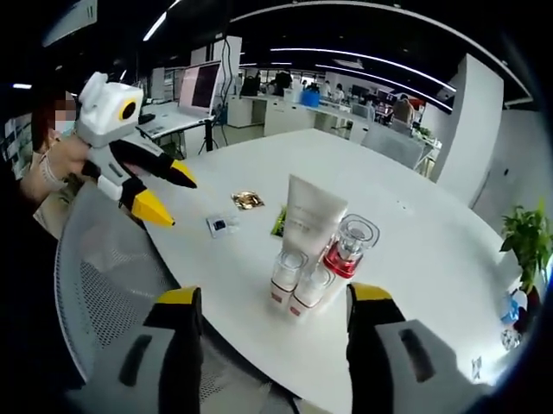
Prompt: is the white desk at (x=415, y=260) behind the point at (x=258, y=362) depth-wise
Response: Yes

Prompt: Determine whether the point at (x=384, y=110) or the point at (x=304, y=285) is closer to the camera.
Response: The point at (x=304, y=285)

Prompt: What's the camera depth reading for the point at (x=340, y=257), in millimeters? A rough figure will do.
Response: Approximately 159 mm

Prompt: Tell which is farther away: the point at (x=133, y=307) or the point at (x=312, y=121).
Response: The point at (x=312, y=121)

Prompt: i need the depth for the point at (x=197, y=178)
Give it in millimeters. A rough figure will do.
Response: Approximately 503 mm

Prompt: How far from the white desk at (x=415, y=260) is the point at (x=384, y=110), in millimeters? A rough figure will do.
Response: Approximately 4643 mm

